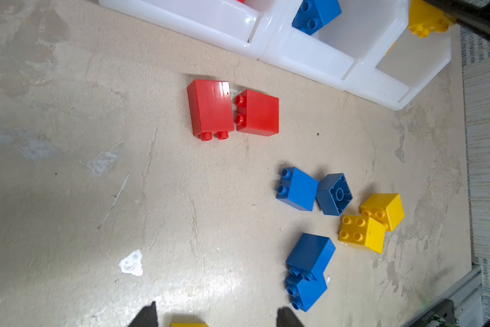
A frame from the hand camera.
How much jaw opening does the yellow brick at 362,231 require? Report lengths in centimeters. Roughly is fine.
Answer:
approximately 3 centimeters
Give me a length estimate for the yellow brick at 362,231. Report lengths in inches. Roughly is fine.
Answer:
approximately 2 inches
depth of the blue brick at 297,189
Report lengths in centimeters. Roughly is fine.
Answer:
approximately 23 centimeters
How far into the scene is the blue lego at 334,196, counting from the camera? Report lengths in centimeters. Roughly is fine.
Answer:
approximately 25 centimeters
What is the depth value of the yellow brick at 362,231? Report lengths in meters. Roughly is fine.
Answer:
approximately 0.27 meters
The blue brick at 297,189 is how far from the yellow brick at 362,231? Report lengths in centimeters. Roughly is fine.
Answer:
approximately 10 centimeters
